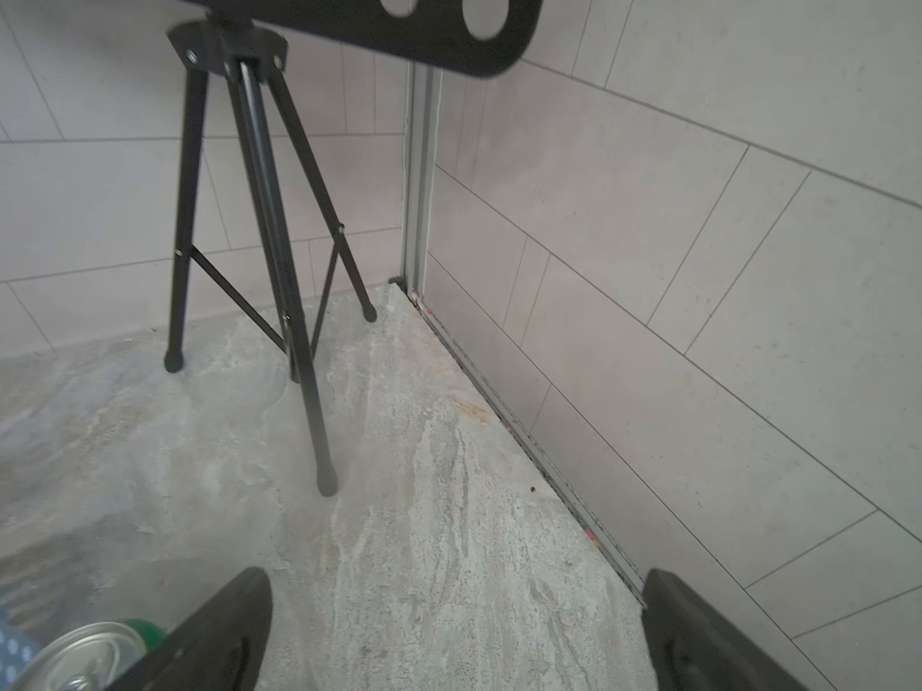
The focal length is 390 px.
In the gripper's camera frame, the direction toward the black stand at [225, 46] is up.
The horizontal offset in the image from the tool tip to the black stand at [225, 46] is 0.15 m to the left.
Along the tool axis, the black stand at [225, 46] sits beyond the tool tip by 0.25 m.
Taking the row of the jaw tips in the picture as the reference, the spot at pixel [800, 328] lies above it.
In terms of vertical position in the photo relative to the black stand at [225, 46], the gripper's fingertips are further down.
